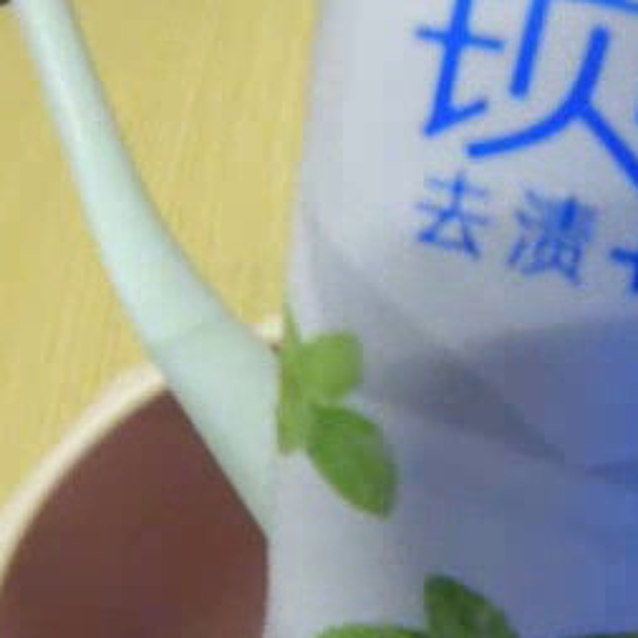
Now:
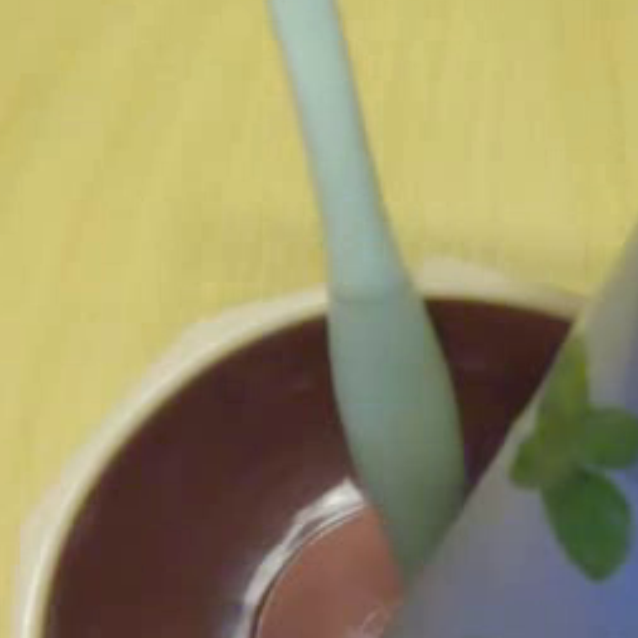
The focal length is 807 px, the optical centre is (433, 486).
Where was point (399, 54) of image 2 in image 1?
[205, 96]
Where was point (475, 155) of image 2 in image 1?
[281, 181]
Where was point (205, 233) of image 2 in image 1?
[10, 329]
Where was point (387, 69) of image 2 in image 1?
[191, 115]
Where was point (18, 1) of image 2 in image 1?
out of view
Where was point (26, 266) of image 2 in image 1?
out of view
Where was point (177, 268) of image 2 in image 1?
out of view
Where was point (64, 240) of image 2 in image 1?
out of view
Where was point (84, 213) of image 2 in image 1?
out of view
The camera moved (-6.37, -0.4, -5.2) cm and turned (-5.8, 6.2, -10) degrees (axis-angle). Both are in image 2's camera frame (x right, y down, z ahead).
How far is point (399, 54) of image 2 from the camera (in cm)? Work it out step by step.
Same point in image 1: (205, 96)
Lens distortion: too large to triangulate
Estimated depth: about 27.7 cm
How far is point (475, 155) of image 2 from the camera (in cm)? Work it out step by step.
Same point in image 1: (281, 181)
Lens distortion: too large to triangulate
Estimated depth: about 26.2 cm
